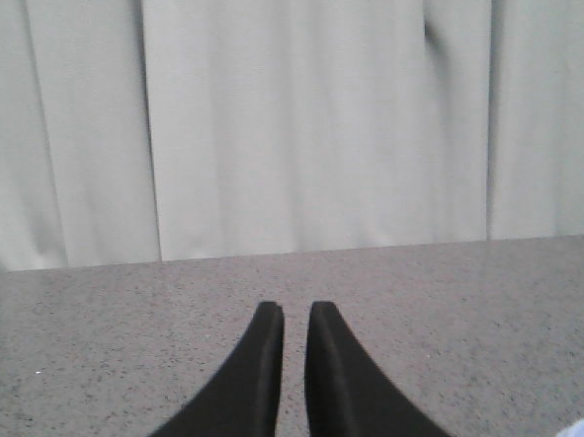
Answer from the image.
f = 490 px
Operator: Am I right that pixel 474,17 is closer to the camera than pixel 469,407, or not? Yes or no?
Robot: No.
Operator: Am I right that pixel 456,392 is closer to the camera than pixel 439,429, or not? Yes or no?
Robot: No.
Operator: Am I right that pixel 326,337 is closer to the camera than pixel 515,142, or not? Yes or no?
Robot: Yes.
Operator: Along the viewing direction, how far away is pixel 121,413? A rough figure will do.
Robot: 0.38 m.
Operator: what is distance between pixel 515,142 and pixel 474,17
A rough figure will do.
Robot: 0.16 m.
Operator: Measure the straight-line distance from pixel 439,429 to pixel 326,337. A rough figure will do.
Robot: 0.03 m.
